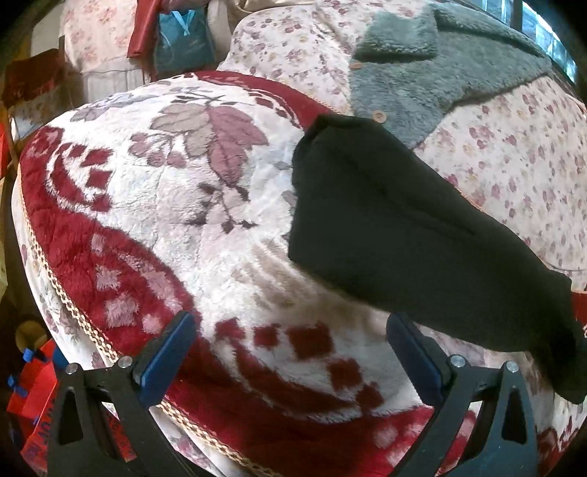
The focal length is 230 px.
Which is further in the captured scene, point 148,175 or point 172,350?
point 148,175

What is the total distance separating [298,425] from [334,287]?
4.49 inches

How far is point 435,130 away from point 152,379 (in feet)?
1.726

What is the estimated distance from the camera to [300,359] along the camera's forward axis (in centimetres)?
13.9

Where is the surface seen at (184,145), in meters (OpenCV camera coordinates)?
(-0.113, -0.105, 0.199)

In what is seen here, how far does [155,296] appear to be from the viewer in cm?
15.2

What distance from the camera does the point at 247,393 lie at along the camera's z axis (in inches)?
4.72

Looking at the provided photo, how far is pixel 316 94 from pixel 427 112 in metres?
0.231

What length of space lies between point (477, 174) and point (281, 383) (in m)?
0.492

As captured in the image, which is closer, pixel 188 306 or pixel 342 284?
pixel 188 306

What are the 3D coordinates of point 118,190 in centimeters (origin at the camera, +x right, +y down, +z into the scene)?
(-14.8, -4.8, 14.6)

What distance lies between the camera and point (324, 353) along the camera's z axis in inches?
5.61

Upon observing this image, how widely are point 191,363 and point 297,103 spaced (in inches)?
17.16

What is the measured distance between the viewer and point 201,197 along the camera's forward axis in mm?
204

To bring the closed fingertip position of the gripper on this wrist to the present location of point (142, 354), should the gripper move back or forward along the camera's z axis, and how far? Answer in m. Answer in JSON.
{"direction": "back", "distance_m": 0.063}

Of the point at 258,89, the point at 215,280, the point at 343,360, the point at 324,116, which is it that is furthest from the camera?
the point at 258,89

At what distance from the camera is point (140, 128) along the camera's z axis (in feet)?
0.593

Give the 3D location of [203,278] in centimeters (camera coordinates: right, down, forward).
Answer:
(-7.6, 2.7, 18.0)

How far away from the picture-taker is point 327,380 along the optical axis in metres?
0.128

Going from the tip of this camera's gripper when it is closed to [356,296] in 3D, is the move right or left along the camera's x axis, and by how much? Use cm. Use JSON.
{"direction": "right", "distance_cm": 5.4}

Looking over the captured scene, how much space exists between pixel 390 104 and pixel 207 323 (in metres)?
0.451

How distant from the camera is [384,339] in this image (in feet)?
0.498

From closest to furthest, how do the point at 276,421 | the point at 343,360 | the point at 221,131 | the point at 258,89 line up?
the point at 276,421, the point at 343,360, the point at 221,131, the point at 258,89

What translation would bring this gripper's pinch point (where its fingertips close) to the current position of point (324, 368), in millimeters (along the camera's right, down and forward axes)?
(22, 48, 4)

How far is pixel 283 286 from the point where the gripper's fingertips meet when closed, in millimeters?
54

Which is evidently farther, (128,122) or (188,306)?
(128,122)

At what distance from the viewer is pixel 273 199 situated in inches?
10.32
